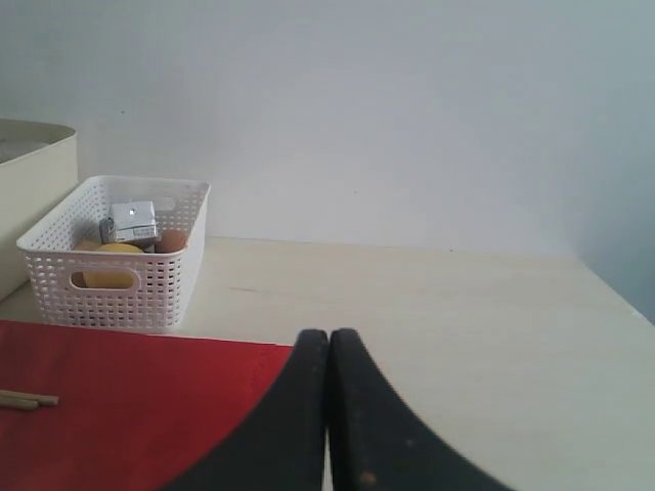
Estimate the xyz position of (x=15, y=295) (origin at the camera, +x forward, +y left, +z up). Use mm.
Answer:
(524, 318, -71)

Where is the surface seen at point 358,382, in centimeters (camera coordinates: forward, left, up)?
(9.0, -0.6, -2.8)

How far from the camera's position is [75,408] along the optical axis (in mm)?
385

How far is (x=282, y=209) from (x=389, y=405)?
61.6cm

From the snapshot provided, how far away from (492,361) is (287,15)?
0.437m

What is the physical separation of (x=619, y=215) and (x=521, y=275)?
0.170 m

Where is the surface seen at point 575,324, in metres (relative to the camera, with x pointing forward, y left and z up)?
(0.571, -0.281, -0.111)

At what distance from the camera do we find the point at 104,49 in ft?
1.972

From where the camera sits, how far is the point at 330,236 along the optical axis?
71.3 centimetres

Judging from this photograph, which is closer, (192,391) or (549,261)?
(192,391)

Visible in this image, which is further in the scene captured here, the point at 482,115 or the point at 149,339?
the point at 482,115

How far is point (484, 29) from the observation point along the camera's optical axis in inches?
23.29

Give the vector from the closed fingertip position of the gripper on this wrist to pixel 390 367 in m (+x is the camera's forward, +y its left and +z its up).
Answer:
(0.351, -0.059, -0.099)

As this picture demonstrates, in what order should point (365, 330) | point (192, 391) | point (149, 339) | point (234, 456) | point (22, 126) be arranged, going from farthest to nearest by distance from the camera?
point (22, 126), point (365, 330), point (149, 339), point (192, 391), point (234, 456)

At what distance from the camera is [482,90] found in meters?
0.623

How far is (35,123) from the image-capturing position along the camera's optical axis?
0.634 meters

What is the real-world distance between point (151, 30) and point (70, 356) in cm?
37.4

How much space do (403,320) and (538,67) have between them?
346 millimetres

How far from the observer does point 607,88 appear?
0.624 m

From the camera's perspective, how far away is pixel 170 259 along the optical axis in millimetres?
456

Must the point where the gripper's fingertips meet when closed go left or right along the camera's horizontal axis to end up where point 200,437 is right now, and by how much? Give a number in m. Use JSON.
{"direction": "left", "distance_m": 0.093}

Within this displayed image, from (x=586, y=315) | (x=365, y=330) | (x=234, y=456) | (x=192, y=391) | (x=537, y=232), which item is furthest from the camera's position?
(x=537, y=232)

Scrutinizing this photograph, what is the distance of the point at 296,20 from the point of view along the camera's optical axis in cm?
58.6

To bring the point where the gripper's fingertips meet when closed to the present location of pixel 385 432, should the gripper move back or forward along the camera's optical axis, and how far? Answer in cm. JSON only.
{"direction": "back", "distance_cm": 4.5}

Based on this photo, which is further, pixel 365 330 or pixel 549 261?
pixel 549 261

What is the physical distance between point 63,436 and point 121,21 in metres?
0.448

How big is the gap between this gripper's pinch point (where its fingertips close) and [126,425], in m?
0.315
